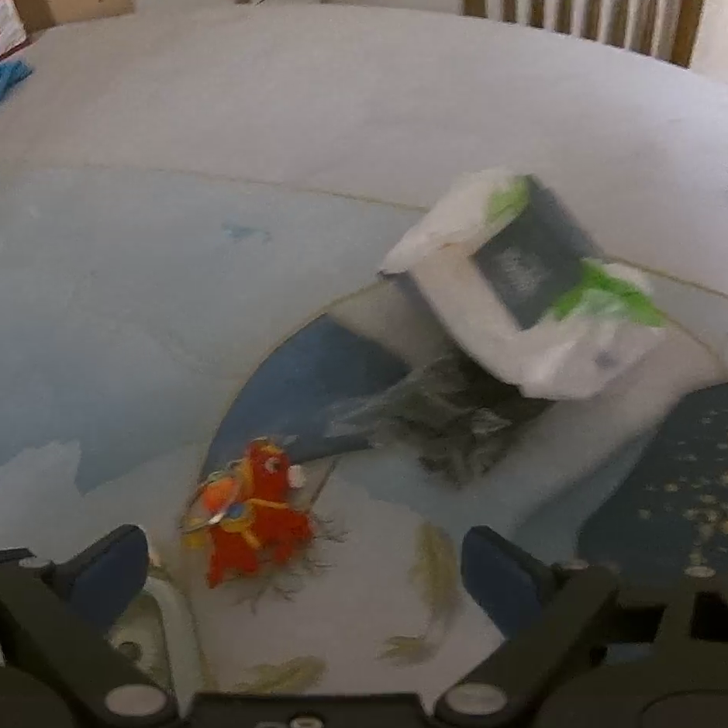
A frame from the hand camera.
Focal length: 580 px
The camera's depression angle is 54°.
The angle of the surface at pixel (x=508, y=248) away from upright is 47°.
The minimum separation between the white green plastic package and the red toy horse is 7 centimeters.
